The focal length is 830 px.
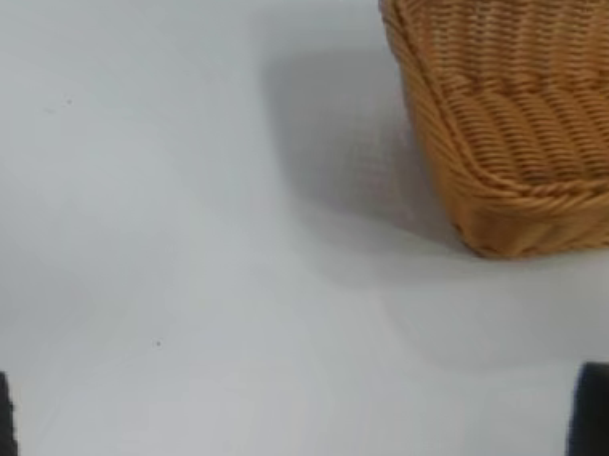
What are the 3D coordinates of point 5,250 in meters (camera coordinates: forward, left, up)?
(0.453, 0.163, -0.012)

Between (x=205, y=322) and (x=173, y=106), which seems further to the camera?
(x=173, y=106)

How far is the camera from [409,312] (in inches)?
17.65

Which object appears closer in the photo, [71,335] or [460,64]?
[71,335]

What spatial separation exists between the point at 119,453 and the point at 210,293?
0.10m

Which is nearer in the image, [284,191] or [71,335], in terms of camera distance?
[71,335]

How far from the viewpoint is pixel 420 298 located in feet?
1.49

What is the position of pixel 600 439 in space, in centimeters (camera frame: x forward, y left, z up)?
(11.4, -4.1, -2.9)

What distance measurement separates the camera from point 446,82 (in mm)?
542

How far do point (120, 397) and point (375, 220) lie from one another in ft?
0.59

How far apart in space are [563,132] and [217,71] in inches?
9.06

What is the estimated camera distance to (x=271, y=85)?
558 millimetres

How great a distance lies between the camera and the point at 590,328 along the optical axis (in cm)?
45.1

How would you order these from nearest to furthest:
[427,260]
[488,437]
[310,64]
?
[488,437]
[427,260]
[310,64]

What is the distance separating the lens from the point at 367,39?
0.60 m

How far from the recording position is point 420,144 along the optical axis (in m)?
0.48

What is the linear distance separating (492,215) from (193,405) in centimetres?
17.4

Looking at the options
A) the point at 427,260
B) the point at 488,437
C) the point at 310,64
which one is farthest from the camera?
the point at 310,64

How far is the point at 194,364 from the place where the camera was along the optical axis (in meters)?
0.42

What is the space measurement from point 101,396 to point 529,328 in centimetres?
22.7

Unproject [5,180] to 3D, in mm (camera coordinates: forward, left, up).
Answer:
(486, 175, 28)

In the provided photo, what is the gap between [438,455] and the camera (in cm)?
39.6

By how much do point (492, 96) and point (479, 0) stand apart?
62 millimetres
